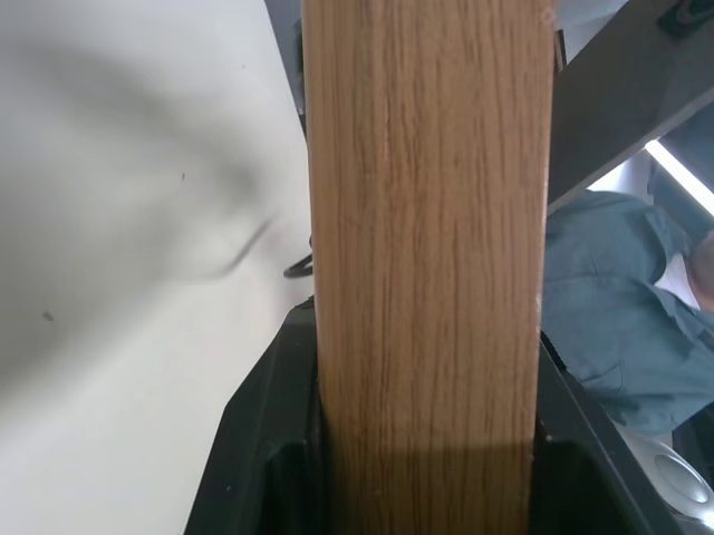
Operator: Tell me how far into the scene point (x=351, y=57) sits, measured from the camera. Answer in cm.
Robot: 5.8 cm
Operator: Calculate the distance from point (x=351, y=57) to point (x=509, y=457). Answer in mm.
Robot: 59 mm
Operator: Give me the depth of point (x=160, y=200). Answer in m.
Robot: 0.304 m
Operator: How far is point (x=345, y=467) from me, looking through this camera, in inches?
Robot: 2.4 in
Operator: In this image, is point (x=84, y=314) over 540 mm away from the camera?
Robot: No
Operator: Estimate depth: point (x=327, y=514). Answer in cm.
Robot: 6.2 cm
